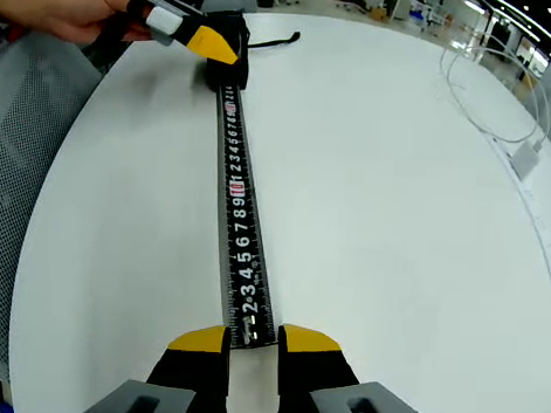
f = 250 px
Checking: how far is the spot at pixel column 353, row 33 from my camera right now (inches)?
Roughly 16.3in.
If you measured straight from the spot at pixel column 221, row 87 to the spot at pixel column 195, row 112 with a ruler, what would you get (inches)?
Roughly 1.7in.
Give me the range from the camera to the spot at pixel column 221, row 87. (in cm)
23.6cm or so.
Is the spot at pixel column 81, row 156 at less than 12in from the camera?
yes
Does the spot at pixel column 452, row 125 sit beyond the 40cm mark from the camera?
no
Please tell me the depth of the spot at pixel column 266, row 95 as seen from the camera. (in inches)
9.6in.
